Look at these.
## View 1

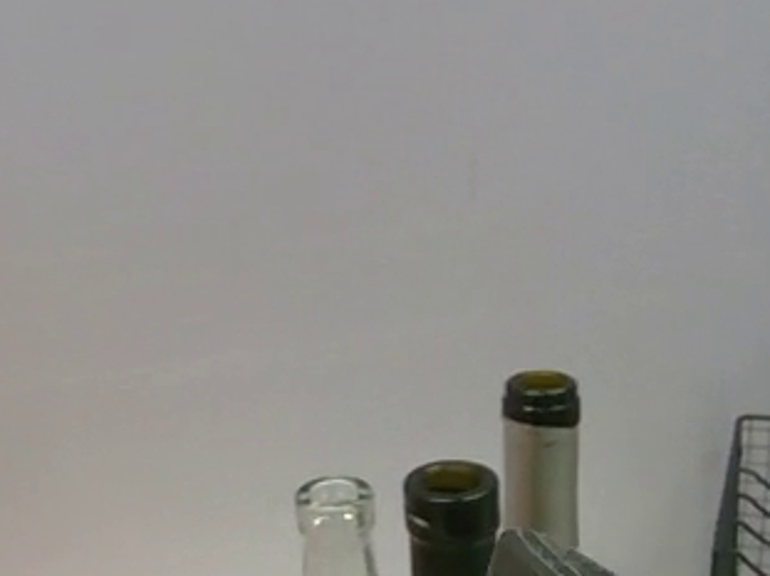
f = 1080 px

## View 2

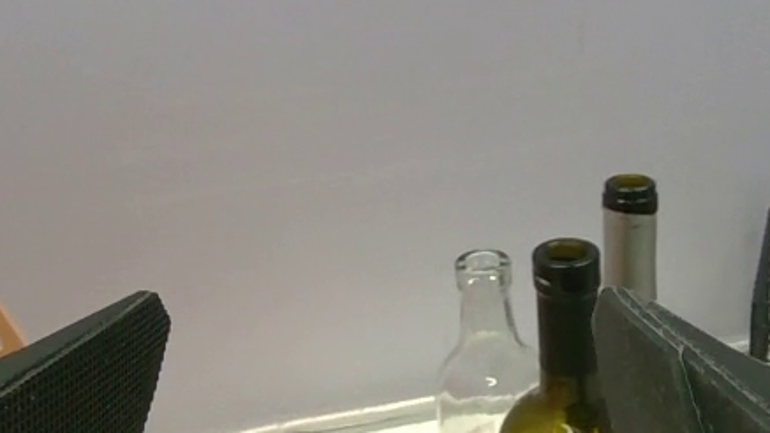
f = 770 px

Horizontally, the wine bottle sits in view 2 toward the right.
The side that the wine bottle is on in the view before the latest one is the right.
